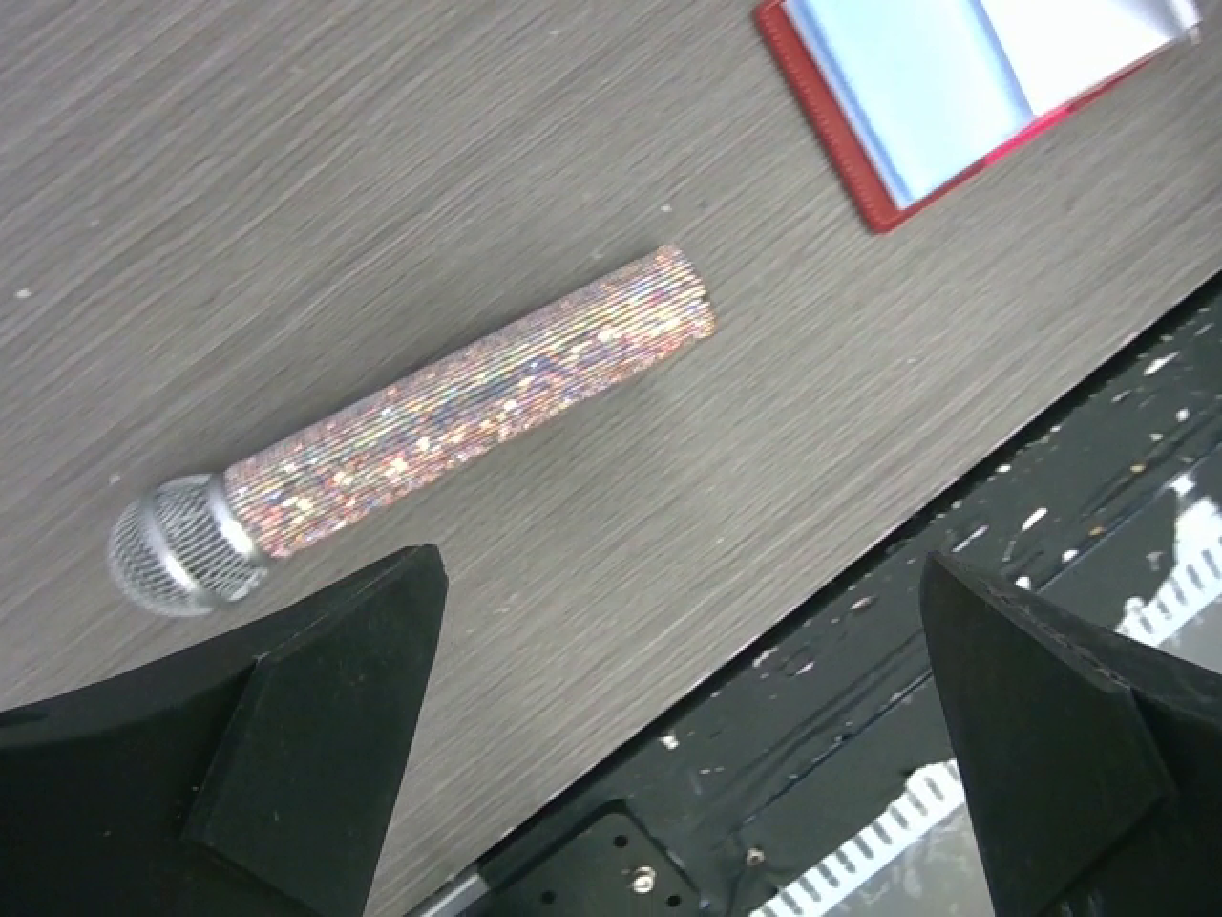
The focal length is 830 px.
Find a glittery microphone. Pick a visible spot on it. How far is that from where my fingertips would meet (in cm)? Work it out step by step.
Where the fingertips would meet: at (676, 563), depth ≈ 14.9 cm
Glittery microphone: at (203, 535), depth ≈ 27.9 cm
Ahead = object depth - fingertip depth = 27.9 - 14.9 = 13.0 cm
Right of the fingertips ≈ -16.4 cm
Down from the fingertips ≈ 0.7 cm
Total distance = √(ahead² + right² + down²) = √(13.0² + (-16.4)² + 0.7²) = 20.9 cm
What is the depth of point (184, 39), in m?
0.297
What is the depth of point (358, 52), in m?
0.307
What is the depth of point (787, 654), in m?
0.374
